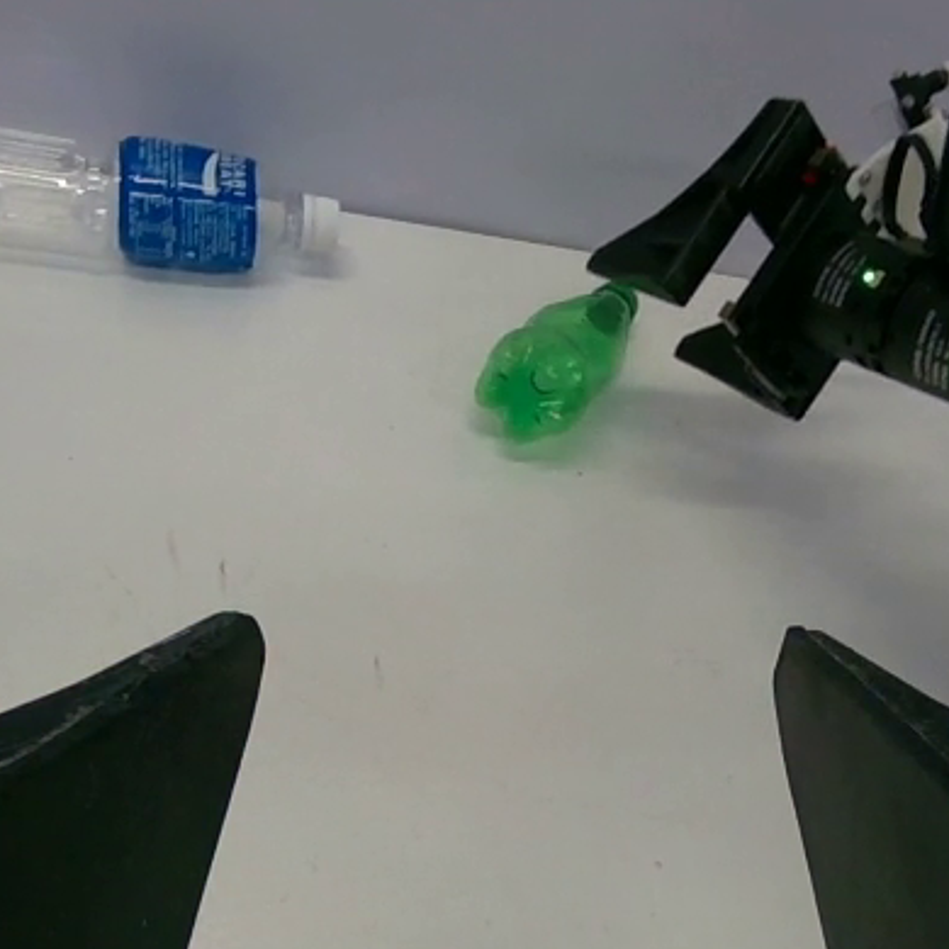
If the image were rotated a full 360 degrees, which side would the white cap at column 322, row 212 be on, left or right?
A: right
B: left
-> B
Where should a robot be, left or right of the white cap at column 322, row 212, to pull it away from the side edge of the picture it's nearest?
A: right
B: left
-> A
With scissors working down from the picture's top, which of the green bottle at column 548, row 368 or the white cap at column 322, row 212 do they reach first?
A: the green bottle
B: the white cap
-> B
